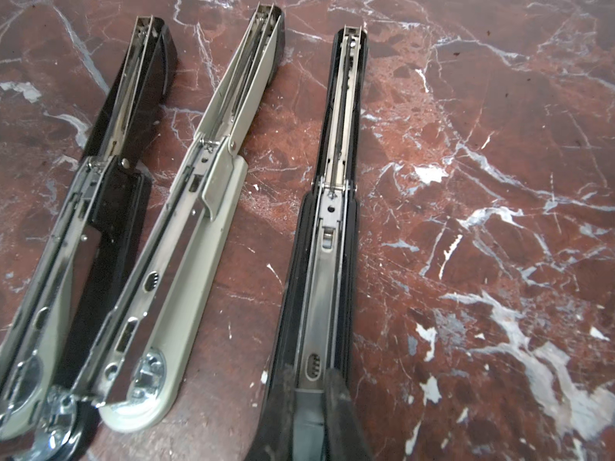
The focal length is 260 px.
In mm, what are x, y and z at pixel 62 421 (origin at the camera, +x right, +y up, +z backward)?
(-110, -81, -115)

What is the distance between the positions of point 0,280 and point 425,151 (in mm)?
284

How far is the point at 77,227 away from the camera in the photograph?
13.6 cm

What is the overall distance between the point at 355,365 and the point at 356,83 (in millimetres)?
166

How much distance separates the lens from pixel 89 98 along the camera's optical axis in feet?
0.714

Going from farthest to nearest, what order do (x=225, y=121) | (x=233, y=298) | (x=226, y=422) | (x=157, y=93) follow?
(x=157, y=93)
(x=225, y=121)
(x=233, y=298)
(x=226, y=422)

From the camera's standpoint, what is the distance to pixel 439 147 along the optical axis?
0.190 metres

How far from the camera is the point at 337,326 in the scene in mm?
113

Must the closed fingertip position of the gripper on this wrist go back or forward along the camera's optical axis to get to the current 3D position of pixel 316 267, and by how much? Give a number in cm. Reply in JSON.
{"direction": "forward", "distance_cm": 2.8}

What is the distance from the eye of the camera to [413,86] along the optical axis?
21.7cm

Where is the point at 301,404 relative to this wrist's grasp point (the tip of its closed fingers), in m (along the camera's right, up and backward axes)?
(0.000, -0.010, -0.003)

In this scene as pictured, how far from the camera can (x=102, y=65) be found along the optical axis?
9.26 inches

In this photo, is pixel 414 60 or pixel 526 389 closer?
pixel 526 389

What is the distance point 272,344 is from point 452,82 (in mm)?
235

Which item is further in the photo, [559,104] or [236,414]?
[559,104]

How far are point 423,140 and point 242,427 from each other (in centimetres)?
20.2

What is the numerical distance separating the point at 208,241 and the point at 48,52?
0.266 m

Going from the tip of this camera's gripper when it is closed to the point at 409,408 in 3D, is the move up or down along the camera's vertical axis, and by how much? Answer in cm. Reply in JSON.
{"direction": "down", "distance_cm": 3.0}

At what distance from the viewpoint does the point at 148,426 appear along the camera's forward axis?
12.2cm

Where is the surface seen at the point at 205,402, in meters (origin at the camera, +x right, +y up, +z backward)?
(-0.050, -0.079, -0.128)

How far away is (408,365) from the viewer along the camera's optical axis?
0.133 meters

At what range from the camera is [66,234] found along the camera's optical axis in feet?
0.442

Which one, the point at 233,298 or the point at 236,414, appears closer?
the point at 236,414

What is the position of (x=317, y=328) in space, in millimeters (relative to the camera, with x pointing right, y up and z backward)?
(4, -39, -111)

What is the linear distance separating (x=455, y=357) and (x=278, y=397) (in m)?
0.104

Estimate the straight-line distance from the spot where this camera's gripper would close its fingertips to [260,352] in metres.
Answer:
0.049

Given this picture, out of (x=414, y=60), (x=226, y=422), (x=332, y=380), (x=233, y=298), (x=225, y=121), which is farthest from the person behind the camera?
(x=414, y=60)
